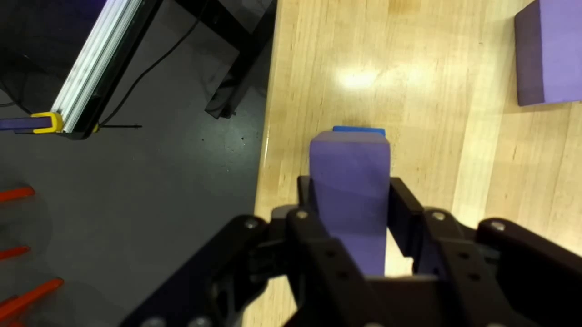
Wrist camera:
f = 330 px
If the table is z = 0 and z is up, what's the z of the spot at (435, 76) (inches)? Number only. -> 0.0
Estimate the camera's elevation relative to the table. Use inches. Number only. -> 12.3
